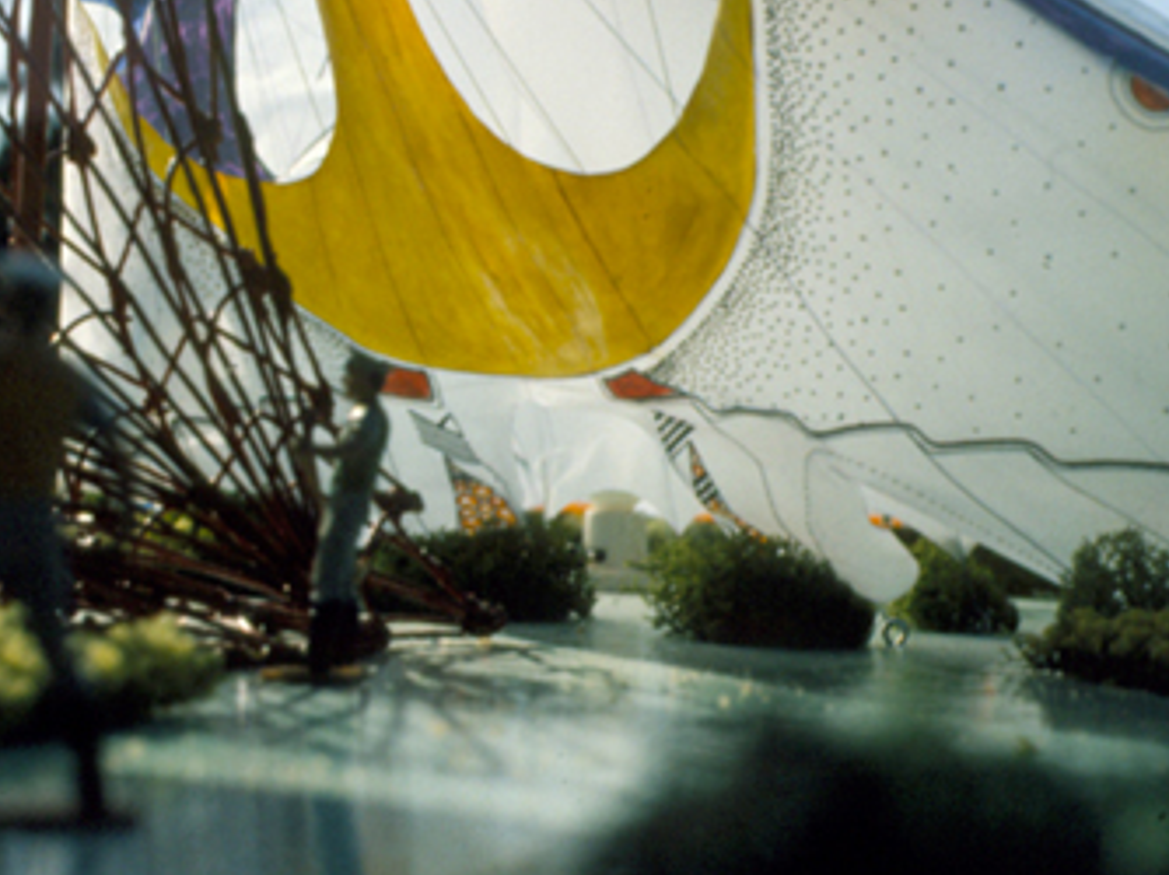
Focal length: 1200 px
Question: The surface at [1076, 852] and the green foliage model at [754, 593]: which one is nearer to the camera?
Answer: the surface at [1076, 852]

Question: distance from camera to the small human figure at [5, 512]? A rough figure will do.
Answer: 10 cm

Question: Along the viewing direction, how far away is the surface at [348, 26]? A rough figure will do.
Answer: 15 cm

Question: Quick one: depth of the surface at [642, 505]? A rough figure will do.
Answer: 15 cm

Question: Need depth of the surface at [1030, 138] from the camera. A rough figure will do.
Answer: 14 cm

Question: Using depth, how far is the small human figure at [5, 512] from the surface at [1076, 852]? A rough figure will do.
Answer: 11 cm

